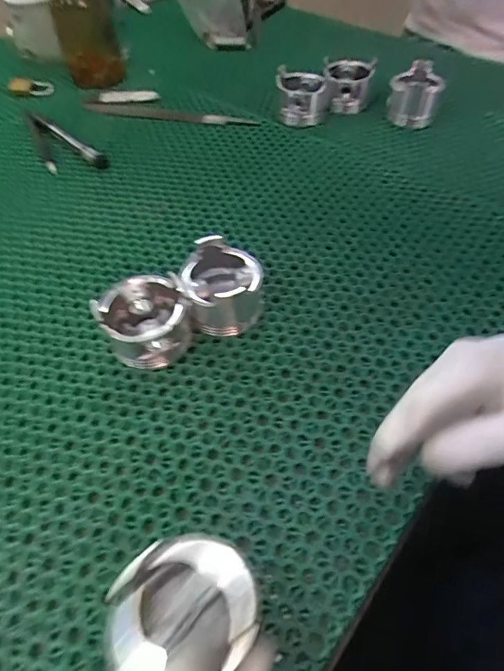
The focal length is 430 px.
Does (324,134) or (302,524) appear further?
(324,134)

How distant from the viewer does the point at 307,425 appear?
0.31 metres

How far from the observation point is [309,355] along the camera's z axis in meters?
0.34

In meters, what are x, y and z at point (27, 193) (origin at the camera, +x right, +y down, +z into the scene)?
(-0.246, -0.156, 0.466)

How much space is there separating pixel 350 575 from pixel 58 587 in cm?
17.2

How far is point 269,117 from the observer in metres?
0.54

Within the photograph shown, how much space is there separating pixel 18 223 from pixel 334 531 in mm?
413

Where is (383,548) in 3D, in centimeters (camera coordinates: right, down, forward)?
(7.9, 12.9, 25.8)

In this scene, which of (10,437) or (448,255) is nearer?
(10,437)

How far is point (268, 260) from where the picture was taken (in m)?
0.40

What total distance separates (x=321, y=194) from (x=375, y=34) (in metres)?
0.43

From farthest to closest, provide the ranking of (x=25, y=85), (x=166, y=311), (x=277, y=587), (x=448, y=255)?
1. (x=25, y=85)
2. (x=448, y=255)
3. (x=166, y=311)
4. (x=277, y=587)

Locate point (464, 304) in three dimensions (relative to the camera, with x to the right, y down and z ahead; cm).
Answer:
(18.1, -2.6, 36.4)

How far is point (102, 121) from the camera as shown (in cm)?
55.1

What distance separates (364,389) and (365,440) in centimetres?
4.0

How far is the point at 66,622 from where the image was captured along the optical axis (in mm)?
241

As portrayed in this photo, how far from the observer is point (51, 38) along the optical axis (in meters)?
0.58

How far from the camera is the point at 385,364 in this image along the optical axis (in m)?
0.33

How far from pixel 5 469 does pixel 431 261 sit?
387 millimetres

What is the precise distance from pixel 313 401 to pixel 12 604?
8.83 inches

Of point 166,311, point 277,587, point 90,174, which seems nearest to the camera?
point 277,587

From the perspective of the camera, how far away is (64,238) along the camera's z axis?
1.393ft
